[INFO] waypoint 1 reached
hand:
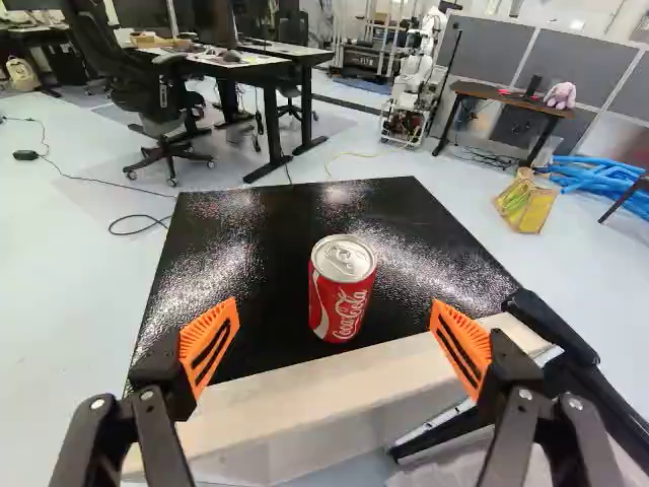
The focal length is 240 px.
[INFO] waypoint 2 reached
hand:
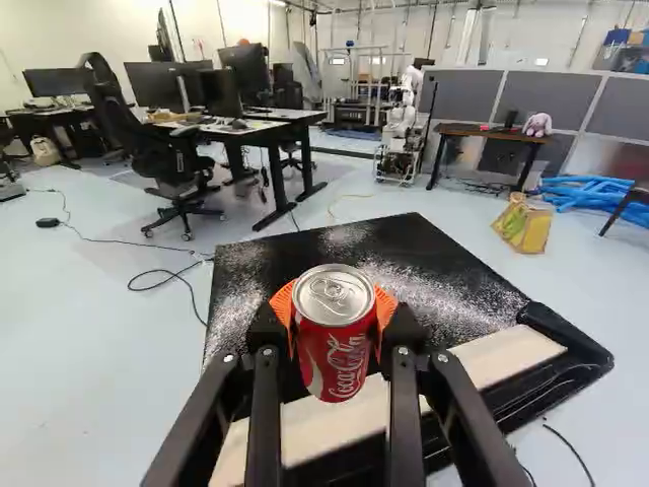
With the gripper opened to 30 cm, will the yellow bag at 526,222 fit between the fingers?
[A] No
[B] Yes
[A] No
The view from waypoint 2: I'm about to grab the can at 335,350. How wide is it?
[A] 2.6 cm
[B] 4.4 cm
[B] 4.4 cm
